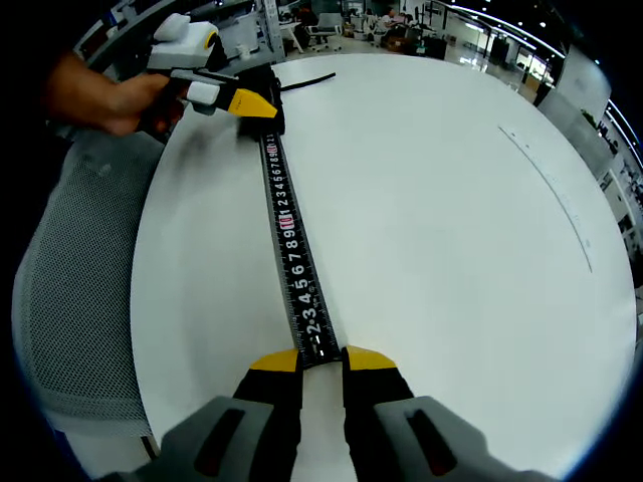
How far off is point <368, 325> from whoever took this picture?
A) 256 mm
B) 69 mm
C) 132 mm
C
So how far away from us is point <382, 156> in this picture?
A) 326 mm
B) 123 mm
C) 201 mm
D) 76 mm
C
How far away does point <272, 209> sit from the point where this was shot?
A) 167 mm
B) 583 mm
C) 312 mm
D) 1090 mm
A
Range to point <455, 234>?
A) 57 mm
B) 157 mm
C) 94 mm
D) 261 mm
B
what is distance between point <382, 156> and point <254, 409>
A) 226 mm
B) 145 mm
A
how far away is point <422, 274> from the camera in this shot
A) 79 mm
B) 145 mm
B
